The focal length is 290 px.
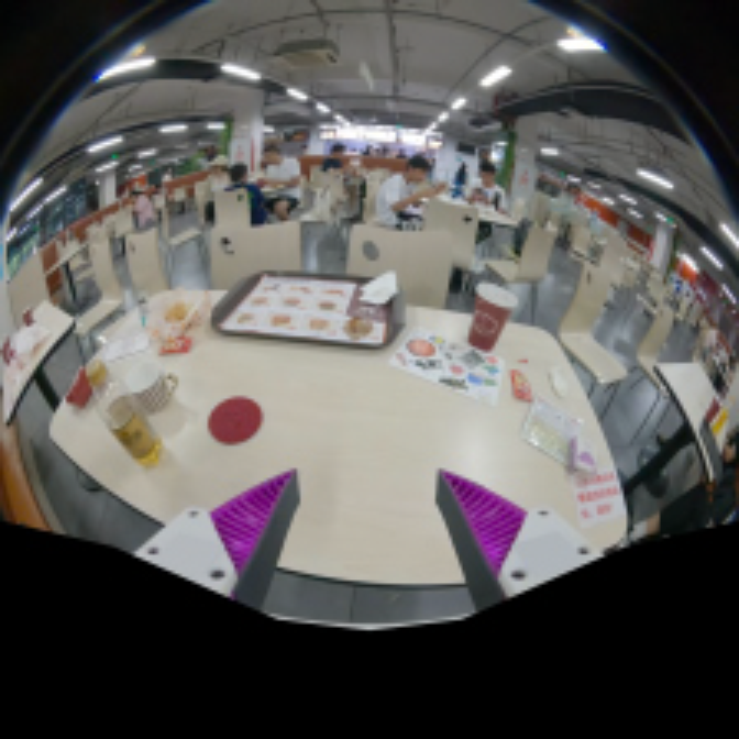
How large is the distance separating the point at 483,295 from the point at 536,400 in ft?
0.743

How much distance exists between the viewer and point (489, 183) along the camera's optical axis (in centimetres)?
224.7

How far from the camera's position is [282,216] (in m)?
2.582

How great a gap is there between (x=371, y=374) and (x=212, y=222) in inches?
119.31

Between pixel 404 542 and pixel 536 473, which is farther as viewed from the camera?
pixel 536 473

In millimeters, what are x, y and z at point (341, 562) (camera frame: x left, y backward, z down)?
(34, -269, 219)

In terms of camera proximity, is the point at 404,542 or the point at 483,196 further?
the point at 483,196

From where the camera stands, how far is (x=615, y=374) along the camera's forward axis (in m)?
1.066

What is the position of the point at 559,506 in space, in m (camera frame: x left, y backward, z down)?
(-0.281, -0.323, 0.207)

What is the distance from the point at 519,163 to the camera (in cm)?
451.9

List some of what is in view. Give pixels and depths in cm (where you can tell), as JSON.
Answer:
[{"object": "dark red round coaster", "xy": [235, 420], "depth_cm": 39.8}, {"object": "clear glass mug", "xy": [143, 377]}, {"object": "red cup", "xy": [489, 318], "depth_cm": 52.8}, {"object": "pale round table", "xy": [348, 430], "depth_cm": 41.2}, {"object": "tray", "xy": [305, 311], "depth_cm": 62.2}, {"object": "printed card", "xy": [443, 364], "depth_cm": 53.9}]

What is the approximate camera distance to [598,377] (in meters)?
1.030

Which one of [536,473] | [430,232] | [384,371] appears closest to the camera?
[536,473]

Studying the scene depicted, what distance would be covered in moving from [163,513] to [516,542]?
401mm

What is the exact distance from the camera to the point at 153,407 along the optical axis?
1.231 ft

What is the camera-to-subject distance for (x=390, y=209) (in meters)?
2.112

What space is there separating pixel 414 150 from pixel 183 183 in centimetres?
569.5

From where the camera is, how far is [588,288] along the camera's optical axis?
111.1 cm
